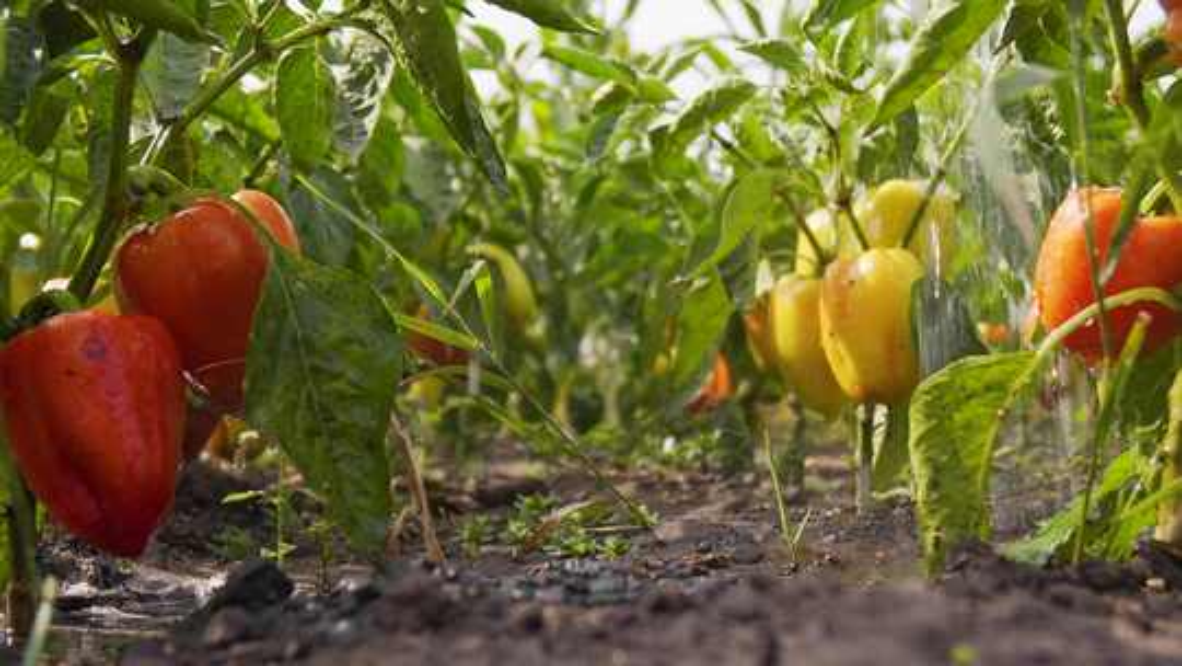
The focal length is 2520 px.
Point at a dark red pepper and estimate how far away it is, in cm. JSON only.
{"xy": [204, 292], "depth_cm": 107.4}
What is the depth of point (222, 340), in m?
1.083
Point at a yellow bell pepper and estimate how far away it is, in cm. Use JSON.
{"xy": [898, 217], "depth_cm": 136.1}
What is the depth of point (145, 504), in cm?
104.8
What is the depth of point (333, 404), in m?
1.048
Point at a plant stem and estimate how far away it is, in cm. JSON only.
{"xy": [495, 362], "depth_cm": 115.2}
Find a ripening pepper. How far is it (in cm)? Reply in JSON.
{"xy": [872, 325], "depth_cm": 128.7}
